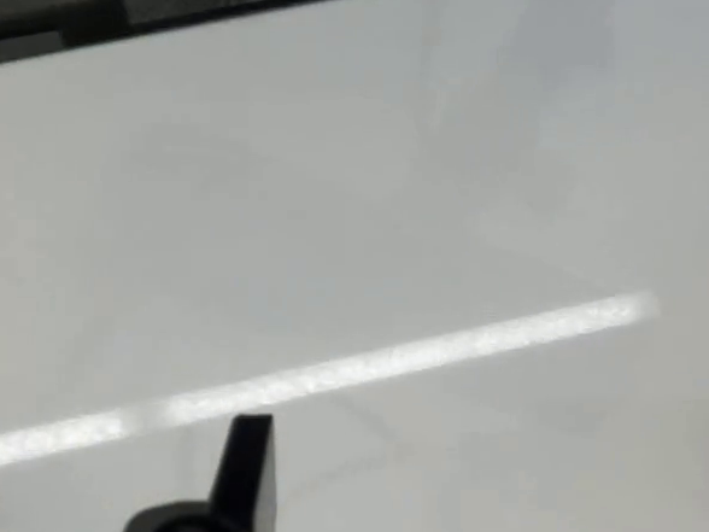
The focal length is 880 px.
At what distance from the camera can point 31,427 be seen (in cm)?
36.0

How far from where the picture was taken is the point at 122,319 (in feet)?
1.17

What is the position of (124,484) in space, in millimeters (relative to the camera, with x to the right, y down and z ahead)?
(-97, 93, 369)

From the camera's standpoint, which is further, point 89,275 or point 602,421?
point 602,421

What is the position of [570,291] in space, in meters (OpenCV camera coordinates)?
(0.092, 0.011, 0.377)

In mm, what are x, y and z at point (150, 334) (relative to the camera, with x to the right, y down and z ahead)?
(-83, 28, 359)

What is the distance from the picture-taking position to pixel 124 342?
0.36 meters

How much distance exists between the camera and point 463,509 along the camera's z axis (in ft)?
1.28

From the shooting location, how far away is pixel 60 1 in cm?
113.6

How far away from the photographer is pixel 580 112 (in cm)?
36.1

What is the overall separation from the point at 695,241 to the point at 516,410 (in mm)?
104

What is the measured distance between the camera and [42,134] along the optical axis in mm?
339

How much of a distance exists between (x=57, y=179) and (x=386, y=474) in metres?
0.18

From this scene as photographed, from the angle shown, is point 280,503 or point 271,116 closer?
point 271,116

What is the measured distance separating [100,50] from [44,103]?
2.9 centimetres

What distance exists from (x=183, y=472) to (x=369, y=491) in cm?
8.1

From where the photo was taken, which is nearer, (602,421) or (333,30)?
(333,30)

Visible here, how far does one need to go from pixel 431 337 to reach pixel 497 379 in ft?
0.12

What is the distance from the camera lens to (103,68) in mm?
337

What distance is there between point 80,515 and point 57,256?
11.2cm

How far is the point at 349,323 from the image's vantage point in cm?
36.8
